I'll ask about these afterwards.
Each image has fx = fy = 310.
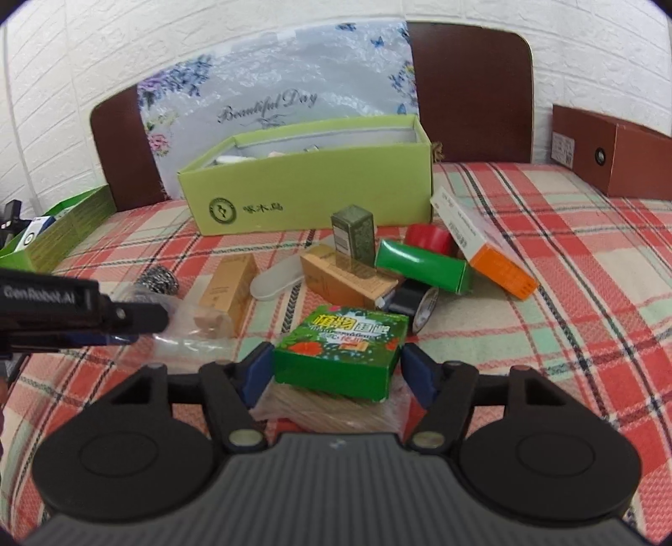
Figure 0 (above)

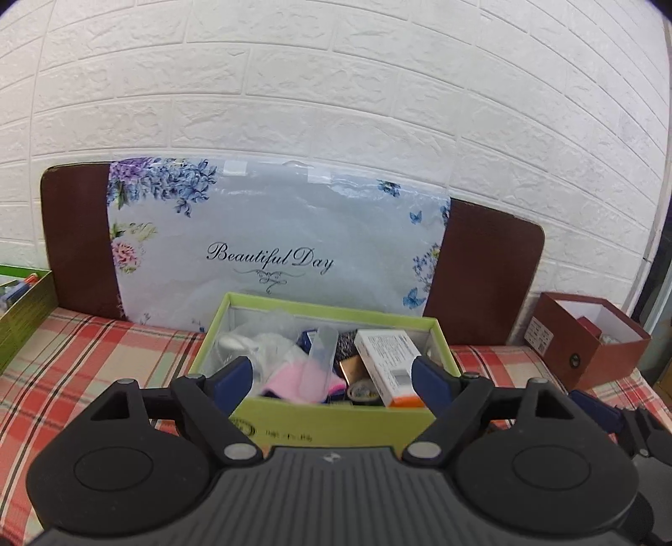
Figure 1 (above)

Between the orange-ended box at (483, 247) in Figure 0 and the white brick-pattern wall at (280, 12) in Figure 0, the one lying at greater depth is the white brick-pattern wall.
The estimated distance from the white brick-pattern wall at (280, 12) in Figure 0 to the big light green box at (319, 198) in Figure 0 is 35 cm.
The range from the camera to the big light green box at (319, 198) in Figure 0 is 31 cm.
